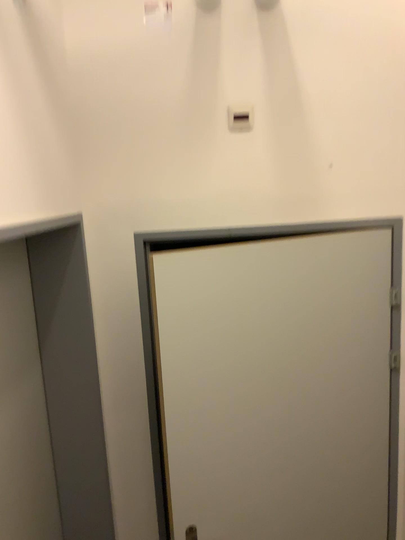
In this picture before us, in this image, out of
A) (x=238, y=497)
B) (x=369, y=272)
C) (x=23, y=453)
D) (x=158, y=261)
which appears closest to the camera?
(x=158, y=261)

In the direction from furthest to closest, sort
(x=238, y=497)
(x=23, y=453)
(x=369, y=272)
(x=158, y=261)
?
(x=369, y=272) → (x=238, y=497) → (x=23, y=453) → (x=158, y=261)

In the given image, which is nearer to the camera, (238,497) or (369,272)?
(238,497)

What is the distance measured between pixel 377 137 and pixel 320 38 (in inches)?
15.8

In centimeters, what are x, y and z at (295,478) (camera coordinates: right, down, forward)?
(34, 78, 163)

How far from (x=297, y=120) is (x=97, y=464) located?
1.48 m

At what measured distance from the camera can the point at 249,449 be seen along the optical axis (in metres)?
1.52

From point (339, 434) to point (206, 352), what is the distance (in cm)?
68

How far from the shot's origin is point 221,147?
1.62 m

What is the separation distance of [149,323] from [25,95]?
84 centimetres

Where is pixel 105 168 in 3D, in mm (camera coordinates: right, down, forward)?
(-351, -348, 1629)

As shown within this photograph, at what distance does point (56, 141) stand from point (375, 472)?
68.2 inches

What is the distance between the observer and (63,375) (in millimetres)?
1631

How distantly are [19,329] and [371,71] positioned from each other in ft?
4.91

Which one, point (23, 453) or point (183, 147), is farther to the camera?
point (183, 147)

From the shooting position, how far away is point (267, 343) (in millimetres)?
1496

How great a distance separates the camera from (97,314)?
5.63ft

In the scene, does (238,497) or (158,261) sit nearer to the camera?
(158,261)

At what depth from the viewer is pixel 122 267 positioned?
171 cm

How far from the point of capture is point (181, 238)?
1390mm

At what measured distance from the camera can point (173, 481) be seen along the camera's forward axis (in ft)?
4.69

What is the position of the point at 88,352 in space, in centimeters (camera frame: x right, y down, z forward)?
(-41, 32, 163)

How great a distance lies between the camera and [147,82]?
5.17 feet
